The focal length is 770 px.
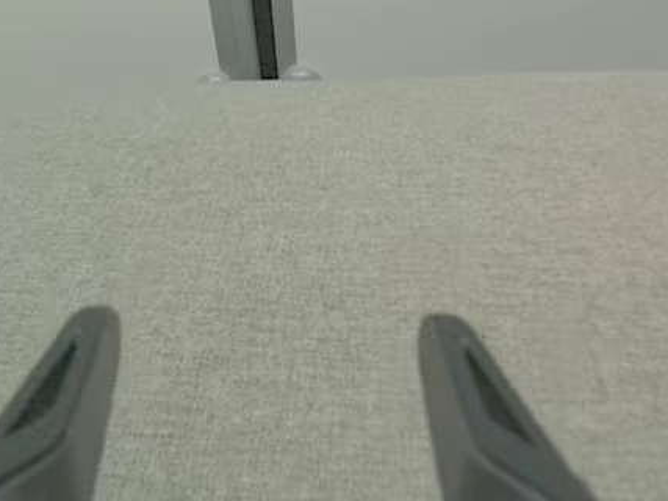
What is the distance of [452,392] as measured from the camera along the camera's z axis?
0.09 m

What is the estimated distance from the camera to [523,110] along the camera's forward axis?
0.34 m

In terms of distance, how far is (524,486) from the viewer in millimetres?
79

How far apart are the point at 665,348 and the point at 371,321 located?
0.08m

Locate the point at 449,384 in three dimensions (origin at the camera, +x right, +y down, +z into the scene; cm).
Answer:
(1.4, 1.6, 9.4)

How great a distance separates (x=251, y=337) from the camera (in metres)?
0.22

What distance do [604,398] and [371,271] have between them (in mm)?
78

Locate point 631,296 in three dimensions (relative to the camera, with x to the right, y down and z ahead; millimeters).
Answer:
(84, 13, 225)

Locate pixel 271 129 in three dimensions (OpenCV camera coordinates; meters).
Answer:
(-0.027, -0.052, 0.332)

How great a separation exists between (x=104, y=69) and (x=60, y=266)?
502 millimetres

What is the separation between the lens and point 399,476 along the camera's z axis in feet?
0.58

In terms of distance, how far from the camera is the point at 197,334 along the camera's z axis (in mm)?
218

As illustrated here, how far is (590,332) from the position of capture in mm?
213

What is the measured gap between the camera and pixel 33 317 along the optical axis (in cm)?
22.8

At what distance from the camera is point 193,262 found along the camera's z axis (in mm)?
248

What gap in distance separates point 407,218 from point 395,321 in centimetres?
5.4
